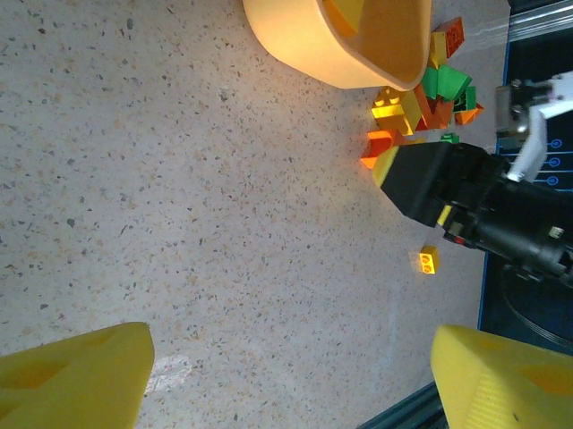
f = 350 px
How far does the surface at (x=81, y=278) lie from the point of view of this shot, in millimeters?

The surface at (x=81, y=278) has a depth from the camera of 170 mm.

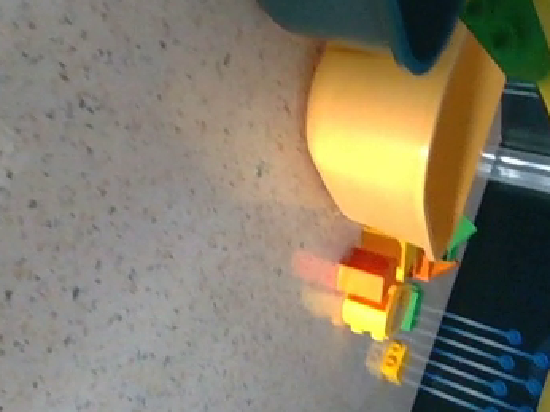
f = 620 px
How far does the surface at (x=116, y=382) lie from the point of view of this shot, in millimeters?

The surface at (x=116, y=382) has a depth from the camera of 228 mm.

